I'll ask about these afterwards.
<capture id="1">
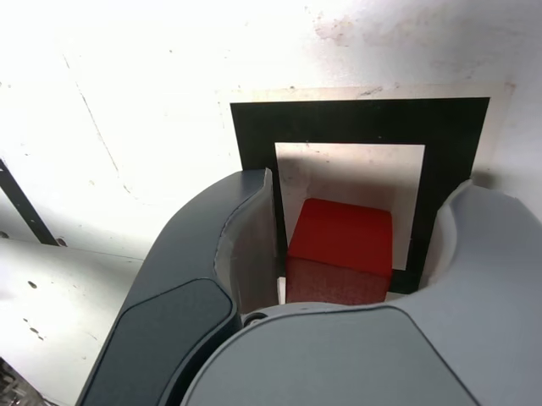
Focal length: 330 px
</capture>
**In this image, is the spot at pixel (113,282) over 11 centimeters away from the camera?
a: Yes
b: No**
a

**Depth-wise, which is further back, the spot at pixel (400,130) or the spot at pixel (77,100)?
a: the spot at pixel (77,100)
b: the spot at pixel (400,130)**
a

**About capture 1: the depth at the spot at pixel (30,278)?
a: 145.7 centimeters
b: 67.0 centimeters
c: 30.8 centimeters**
c

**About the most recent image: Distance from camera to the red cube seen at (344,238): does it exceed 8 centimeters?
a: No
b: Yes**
b

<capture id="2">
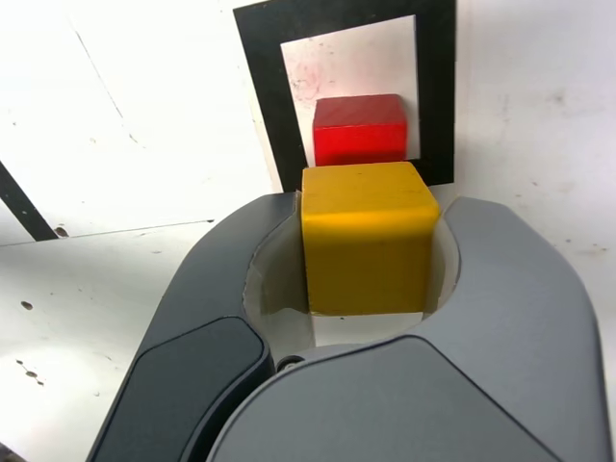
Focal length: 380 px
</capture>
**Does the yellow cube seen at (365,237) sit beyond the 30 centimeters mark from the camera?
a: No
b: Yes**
a

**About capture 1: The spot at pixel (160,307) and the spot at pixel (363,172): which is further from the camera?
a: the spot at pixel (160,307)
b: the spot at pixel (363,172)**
b

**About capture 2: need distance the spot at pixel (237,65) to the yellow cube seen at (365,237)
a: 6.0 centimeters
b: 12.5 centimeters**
b

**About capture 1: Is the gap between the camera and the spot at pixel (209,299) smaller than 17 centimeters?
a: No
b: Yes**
b

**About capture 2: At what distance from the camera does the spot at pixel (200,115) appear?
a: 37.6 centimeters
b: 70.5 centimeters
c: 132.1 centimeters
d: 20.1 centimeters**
d

